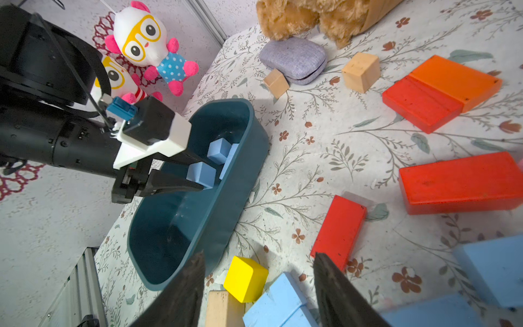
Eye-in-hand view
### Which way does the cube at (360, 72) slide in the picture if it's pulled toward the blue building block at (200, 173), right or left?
left

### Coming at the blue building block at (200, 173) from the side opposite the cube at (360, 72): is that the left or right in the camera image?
left

